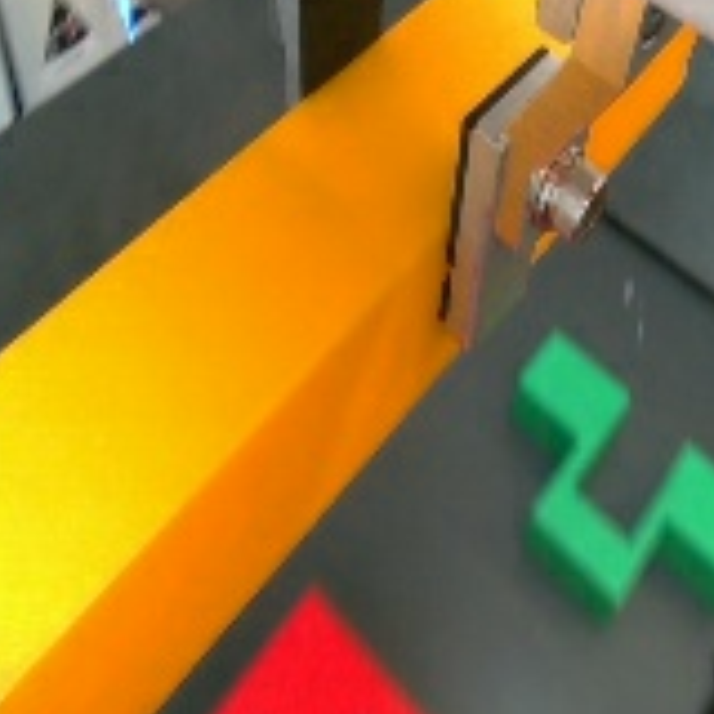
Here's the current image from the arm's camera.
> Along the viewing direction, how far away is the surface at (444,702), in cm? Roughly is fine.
39 centimeters
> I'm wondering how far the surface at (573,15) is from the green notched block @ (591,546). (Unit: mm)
327 millimeters
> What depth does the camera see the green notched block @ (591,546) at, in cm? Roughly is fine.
41 centimeters
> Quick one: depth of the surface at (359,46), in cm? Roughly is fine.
16 centimeters
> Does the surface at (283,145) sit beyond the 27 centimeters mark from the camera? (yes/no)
no
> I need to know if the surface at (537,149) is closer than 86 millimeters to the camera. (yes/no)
no
